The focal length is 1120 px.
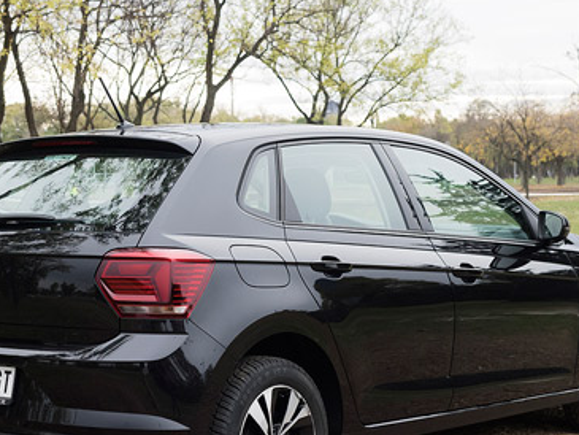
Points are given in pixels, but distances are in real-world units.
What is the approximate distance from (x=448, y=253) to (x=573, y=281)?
1135 mm

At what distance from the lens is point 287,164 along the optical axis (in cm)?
493

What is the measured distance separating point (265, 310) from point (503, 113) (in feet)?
233

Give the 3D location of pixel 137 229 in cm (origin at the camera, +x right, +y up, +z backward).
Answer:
(-58, -4, -422)

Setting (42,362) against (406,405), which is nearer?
(42,362)

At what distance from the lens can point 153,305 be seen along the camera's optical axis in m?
4.10

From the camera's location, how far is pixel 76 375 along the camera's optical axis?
162 inches

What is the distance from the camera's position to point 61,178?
184 inches

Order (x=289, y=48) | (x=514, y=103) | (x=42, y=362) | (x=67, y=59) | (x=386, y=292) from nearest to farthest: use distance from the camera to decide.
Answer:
(x=42, y=362)
(x=386, y=292)
(x=67, y=59)
(x=289, y=48)
(x=514, y=103)

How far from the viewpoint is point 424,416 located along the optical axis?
5.30m

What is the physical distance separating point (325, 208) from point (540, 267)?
1609 millimetres

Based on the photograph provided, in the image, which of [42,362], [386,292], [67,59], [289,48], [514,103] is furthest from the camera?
[514,103]

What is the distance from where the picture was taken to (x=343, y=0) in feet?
144

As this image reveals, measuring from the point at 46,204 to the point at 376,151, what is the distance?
1716 mm

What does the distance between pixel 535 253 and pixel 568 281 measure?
30cm

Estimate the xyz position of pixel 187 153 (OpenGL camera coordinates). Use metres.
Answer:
(-0.42, 0.26, -4.57)

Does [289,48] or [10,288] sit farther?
[289,48]

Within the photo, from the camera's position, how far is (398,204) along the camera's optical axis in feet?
17.7

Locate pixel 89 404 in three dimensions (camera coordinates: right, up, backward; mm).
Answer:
(-743, -693, -4114)

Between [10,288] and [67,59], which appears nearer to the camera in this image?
[10,288]

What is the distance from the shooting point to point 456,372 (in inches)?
214

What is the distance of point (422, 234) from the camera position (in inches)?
212

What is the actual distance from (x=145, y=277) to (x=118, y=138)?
32.5 inches
